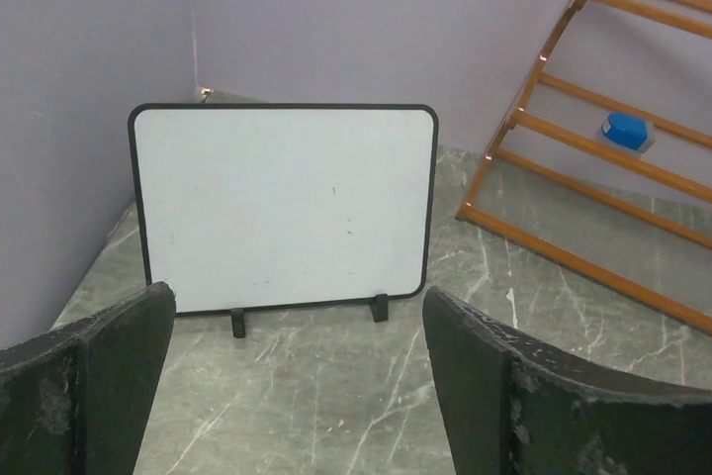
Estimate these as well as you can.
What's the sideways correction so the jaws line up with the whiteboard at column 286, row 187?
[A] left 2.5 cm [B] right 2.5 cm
A

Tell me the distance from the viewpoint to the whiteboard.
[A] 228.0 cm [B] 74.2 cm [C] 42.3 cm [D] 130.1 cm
C

